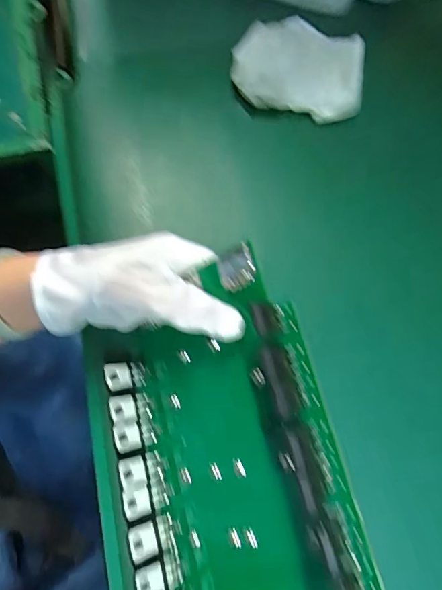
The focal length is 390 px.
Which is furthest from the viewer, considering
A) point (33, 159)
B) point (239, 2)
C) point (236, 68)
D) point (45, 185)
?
point (45, 185)

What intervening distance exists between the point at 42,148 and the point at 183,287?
1.165 ft

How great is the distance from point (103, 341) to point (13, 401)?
125mm

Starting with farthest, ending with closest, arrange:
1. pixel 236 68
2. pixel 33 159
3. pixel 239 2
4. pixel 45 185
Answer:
1. pixel 45 185
2. pixel 33 159
3. pixel 239 2
4. pixel 236 68

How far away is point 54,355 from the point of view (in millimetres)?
381

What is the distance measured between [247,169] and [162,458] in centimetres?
36.1

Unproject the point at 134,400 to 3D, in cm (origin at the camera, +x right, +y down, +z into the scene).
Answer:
(-6.1, 7.3, 26.9)

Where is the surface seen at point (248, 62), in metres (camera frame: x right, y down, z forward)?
(0.025, -0.210, 0.349)

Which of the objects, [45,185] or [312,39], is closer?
[312,39]

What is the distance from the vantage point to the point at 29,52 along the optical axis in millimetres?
483

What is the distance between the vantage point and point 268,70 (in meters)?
0.350

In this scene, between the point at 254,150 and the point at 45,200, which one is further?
the point at 45,200

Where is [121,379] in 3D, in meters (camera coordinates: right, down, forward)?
(-0.069, 0.059, 0.268)

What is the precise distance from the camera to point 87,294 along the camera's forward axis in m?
0.245

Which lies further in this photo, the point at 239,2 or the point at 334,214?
the point at 334,214

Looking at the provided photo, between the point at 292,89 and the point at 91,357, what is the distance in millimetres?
299

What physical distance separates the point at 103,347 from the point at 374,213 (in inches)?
15.92

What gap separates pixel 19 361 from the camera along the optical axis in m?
0.376

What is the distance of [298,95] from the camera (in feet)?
1.196

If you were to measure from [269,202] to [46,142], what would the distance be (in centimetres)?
29.7

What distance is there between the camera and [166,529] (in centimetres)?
25.1

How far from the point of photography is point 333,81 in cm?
36.1

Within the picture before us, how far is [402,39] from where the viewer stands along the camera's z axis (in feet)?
1.364
